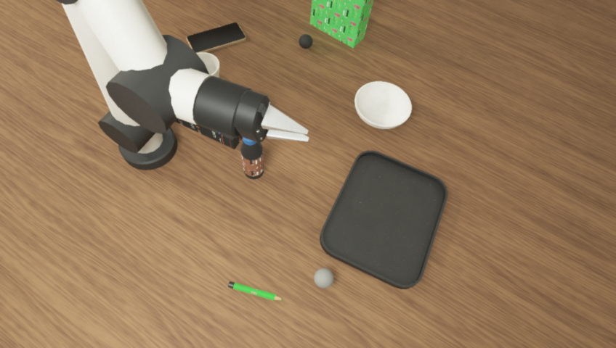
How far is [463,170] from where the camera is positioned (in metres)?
0.917

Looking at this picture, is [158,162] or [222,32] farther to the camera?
[222,32]

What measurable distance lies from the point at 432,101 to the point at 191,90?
0.728 metres

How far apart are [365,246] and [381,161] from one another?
22.3cm

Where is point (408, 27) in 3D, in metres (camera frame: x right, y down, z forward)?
(0.311, -0.453, 1.151)

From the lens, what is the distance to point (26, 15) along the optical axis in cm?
106.1

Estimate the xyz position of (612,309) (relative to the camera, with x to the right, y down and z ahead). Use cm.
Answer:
(63.9, 28.4, 78.0)

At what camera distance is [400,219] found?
84.0 centimetres

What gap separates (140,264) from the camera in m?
0.755

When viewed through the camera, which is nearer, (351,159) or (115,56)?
(115,56)

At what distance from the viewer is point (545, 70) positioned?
1105 millimetres

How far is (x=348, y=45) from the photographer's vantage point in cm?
109.4

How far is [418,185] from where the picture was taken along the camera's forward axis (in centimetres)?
88.5

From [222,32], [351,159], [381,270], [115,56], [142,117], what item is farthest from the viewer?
[222,32]

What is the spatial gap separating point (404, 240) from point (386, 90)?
0.406 m

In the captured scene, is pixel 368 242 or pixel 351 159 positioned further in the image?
pixel 351 159

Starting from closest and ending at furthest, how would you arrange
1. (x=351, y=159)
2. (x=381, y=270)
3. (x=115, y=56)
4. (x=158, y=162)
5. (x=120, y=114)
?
(x=115, y=56)
(x=120, y=114)
(x=381, y=270)
(x=158, y=162)
(x=351, y=159)

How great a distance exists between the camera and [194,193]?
0.836 metres

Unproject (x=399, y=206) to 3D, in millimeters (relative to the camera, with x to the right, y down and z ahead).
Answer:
(209, 76, 854)

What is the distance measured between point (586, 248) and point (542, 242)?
0.334 ft

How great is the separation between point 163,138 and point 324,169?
0.380 m

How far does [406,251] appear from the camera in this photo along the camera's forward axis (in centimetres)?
80.5

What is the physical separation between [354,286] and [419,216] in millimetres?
223
